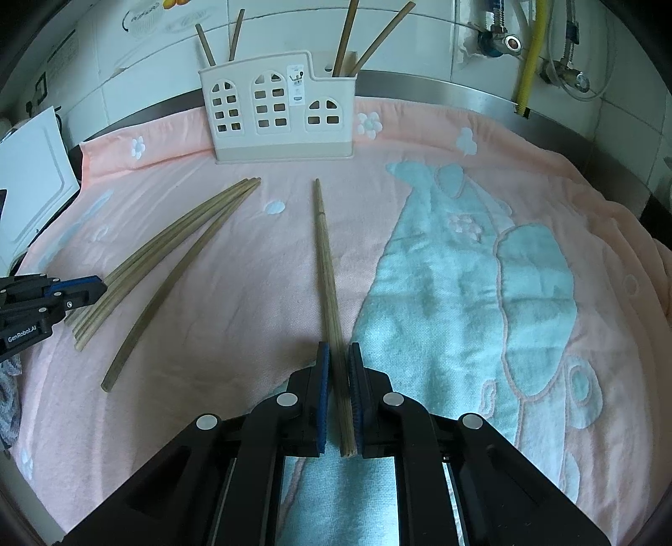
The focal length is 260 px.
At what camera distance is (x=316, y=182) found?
0.251 meters

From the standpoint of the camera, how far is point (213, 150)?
0.336 meters

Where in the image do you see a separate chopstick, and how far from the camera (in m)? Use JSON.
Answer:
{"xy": [325, 261], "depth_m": 0.170}

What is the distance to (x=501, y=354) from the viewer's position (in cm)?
12.2

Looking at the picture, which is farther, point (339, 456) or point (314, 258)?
point (314, 258)

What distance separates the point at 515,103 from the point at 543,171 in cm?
11.6

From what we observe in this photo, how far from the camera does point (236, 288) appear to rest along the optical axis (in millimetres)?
158

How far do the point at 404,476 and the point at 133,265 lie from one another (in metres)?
0.235

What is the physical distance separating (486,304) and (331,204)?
6.02 inches

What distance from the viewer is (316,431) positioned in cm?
6.3

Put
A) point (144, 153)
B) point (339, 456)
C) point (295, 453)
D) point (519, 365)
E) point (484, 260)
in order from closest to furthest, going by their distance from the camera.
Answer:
point (295, 453)
point (339, 456)
point (519, 365)
point (484, 260)
point (144, 153)

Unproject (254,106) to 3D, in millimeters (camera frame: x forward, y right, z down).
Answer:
(242, -96, -212)

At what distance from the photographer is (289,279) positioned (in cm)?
16.3

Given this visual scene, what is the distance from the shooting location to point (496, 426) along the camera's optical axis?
97mm

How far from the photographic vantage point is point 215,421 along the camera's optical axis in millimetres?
60

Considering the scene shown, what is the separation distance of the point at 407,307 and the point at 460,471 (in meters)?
0.104

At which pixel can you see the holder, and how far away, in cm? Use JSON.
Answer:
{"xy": [279, 113], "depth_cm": 24.9}

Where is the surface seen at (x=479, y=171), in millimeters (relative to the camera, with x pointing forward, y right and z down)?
(289, 198, -156)

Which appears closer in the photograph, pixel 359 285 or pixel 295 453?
pixel 295 453
